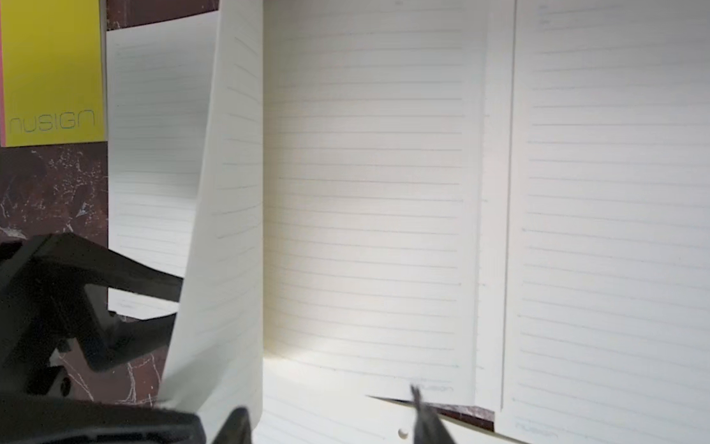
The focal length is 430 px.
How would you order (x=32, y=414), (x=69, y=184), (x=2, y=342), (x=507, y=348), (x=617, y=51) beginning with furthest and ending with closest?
(x=69, y=184)
(x=507, y=348)
(x=617, y=51)
(x=2, y=342)
(x=32, y=414)

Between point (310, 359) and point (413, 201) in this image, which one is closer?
point (413, 201)

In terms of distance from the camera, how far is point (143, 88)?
1.032ft

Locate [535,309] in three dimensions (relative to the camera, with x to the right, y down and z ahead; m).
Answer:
(0.088, 0.039, 0.222)

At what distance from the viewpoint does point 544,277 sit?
219 millimetres

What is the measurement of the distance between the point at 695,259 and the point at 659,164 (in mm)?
40

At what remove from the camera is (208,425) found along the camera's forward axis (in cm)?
18.5

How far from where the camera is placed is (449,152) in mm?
230

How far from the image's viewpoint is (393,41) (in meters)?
0.235

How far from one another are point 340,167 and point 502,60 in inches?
4.02

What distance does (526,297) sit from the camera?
22.3 cm

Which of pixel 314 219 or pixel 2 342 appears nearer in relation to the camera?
pixel 2 342

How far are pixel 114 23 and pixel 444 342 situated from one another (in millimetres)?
328

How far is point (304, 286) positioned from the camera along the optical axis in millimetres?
274

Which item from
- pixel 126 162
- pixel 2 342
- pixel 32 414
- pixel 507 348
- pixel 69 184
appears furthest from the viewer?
pixel 69 184

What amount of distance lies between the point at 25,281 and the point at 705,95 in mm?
299

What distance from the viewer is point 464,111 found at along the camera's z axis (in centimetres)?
22.4

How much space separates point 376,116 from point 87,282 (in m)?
0.166

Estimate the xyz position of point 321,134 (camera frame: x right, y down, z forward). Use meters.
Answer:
(-0.021, -0.051, 0.258)

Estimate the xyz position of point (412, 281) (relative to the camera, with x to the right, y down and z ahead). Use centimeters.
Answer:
(3.1, 3.0, 24.6)

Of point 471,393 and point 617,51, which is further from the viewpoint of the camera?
point 471,393

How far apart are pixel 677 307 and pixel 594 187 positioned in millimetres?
58

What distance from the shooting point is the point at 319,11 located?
25.0 cm
